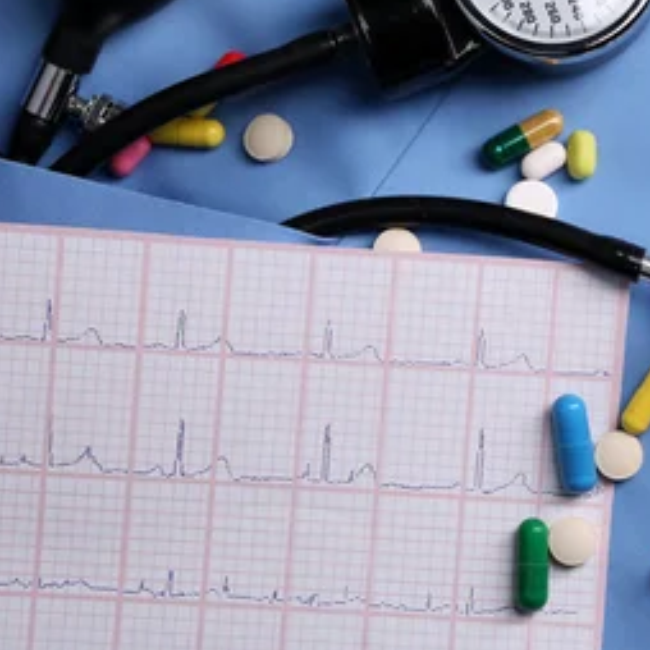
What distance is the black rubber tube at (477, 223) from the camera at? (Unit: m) Close to 0.618m.
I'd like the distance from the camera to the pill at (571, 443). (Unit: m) It's roughly 0.618m from the lens.
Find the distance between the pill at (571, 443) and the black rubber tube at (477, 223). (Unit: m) Somewhere around 0.054m.
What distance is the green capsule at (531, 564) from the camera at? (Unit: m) Approximately 0.618m.
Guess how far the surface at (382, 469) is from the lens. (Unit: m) That's 0.624m.
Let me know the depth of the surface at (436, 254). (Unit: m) About 0.625m.
